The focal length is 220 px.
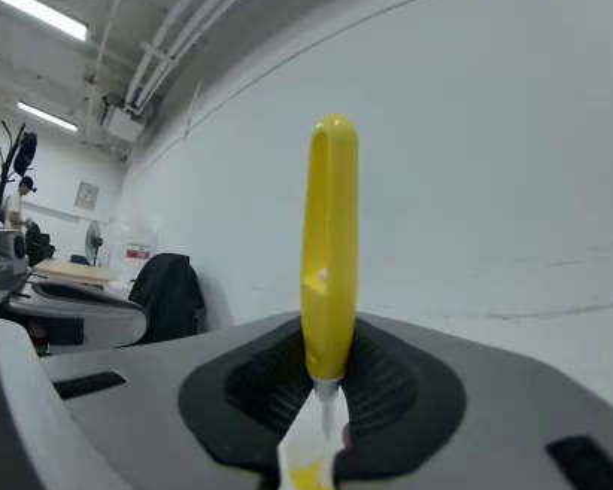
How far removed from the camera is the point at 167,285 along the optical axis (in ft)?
2.802

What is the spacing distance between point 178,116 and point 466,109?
280.9cm

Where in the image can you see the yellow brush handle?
(331,249)

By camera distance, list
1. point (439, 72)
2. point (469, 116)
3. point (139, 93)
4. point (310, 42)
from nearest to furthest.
1. point (469, 116)
2. point (439, 72)
3. point (310, 42)
4. point (139, 93)

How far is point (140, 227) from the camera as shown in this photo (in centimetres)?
167.8

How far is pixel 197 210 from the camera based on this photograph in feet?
4.317

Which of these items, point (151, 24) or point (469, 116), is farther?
point (151, 24)

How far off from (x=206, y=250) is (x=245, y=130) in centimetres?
68.0

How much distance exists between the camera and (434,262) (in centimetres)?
48.0

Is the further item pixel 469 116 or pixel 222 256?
pixel 222 256

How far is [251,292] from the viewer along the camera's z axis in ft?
2.908

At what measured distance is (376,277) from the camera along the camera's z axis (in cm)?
57.0

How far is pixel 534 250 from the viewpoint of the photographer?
340 mm

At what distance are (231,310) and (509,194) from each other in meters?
1.031

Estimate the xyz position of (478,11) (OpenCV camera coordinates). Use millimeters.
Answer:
(578, -763, 371)

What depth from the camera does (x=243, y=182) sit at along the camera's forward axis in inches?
40.35

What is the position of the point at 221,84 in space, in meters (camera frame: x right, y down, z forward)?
(-0.742, -1.289, 1.515)

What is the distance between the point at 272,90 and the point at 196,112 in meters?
1.170
